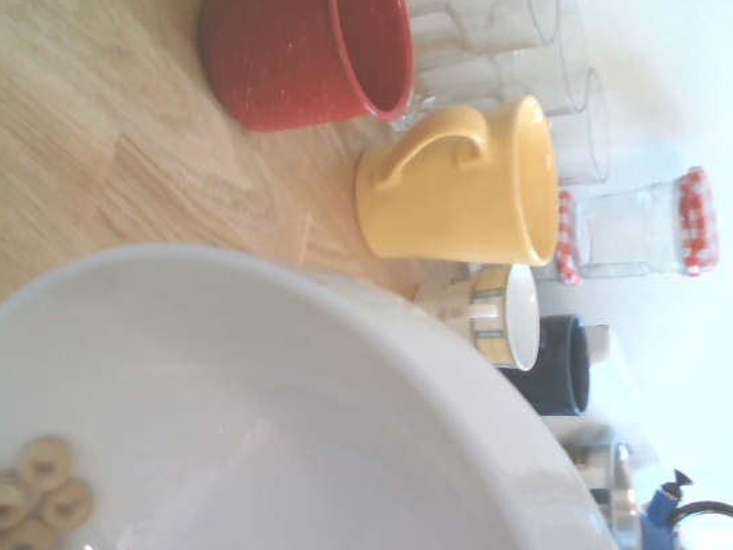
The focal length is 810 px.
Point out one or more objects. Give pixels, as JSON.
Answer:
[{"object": "bowl", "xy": [270, 431]}]

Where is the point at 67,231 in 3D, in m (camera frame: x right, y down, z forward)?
(-0.113, -0.017, 0.308)

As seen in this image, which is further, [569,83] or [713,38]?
[713,38]

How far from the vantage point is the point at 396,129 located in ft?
1.940

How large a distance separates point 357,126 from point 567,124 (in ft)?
0.477

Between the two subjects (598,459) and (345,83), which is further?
(598,459)

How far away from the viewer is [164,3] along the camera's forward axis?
37.2 centimetres

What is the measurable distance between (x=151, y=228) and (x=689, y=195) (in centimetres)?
43.7

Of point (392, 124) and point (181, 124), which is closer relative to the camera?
point (181, 124)

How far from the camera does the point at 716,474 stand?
1.052m

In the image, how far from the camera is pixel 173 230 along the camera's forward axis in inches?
14.32

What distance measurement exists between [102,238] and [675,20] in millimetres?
453

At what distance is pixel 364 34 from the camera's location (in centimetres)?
43.0

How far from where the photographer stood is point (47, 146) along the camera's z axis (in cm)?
30.2

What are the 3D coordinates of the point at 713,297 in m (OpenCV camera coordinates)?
(0.336, 0.021, 0.801)

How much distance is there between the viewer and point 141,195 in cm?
34.6

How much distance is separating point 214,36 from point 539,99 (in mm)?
240

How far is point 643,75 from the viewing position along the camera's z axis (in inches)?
24.83
